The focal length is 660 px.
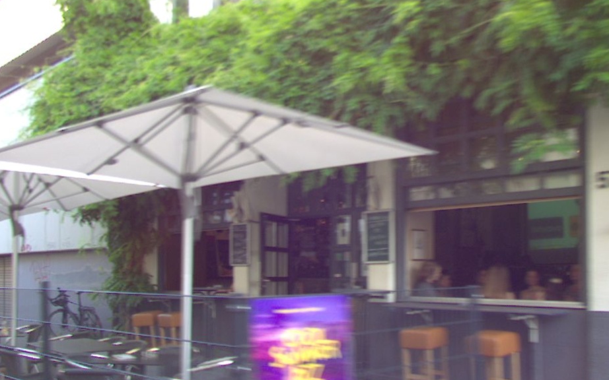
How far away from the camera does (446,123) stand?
24.1 ft

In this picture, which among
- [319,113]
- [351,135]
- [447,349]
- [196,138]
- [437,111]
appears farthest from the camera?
[447,349]

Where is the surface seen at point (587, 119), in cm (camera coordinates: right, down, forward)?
(264, -64, 613)

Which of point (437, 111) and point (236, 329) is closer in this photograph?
point (437, 111)

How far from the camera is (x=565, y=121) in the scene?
5688mm

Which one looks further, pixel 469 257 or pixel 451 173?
pixel 469 257

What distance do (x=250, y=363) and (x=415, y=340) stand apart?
3.47 m

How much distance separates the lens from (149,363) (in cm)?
1130

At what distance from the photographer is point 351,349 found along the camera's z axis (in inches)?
300

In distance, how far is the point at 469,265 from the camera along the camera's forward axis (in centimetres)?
1247

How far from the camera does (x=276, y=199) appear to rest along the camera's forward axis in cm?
1014

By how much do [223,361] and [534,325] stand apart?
5154 mm

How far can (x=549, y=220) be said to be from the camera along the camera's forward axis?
51.7ft

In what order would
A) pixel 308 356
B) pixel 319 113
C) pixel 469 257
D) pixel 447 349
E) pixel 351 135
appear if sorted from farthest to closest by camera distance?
pixel 469 257 > pixel 308 356 > pixel 447 349 > pixel 351 135 > pixel 319 113

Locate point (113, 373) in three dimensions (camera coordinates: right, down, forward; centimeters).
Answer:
(-332, 310, 1141)

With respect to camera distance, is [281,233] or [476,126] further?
[281,233]

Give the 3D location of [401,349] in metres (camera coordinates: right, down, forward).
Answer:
(1.13, 1.81, 7.52)

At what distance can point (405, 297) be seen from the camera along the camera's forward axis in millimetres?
7573

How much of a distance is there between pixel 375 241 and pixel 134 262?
18.5 feet

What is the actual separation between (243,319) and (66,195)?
3.03 meters

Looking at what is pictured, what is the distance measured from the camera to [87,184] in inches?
295

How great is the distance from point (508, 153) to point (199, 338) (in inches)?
234

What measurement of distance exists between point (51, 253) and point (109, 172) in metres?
9.70
